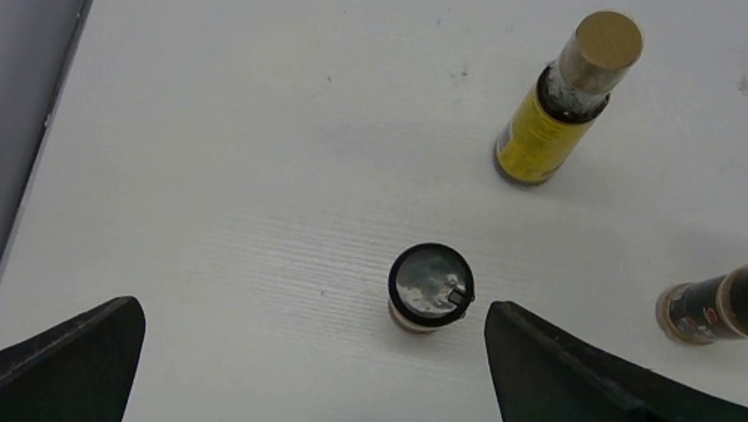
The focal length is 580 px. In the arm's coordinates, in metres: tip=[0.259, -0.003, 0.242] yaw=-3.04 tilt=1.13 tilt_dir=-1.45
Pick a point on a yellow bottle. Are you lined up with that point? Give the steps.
Yellow bottle: at (564, 100)
Spot straight below the gripper: (345, 359)
Gap right in the image ~ 0.109 m
Gap up in the image ~ 0.116 m
Image right, in the arm's axes = (cos(yaw), sin(yaw)) = (cos(-3.04), sin(-3.04)) = (-0.995, -0.101)
Image up, in the arm's axes = (-sin(yaw), cos(yaw)) = (0.101, -0.995)
Move = gap right * image right + gap up * image up = 0.109 * (-0.995, -0.101) + 0.116 * (0.101, -0.995) = (-0.097, -0.126) m
New position = tip + move = (0.259, -0.003) + (-0.097, -0.126) = (0.162, -0.129) m
Length of the move = sqrt((-0.097)**2 + (-0.126)**2) = 0.159 m
Lined up (within 0.02 m)? 0.159 >= 0.02, so no
